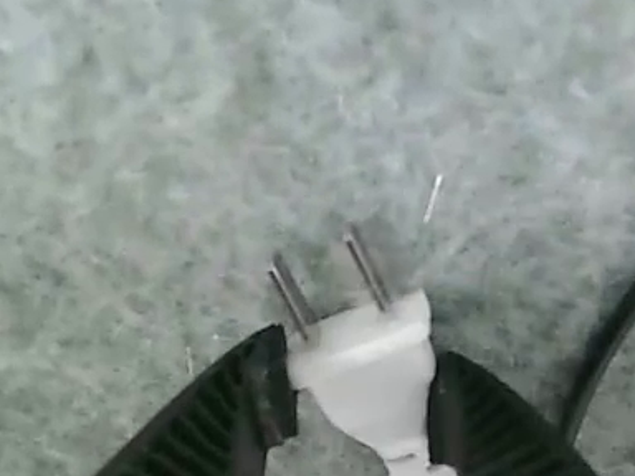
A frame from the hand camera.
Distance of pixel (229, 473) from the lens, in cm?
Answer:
10.1 cm
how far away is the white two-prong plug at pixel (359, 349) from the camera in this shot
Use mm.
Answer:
117 mm
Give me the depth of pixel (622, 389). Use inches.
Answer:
5.0 in
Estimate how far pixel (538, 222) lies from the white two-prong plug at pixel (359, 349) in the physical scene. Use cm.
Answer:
3.5 cm
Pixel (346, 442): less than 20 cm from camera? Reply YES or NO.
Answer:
YES
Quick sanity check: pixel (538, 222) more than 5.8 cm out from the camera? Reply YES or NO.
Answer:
YES
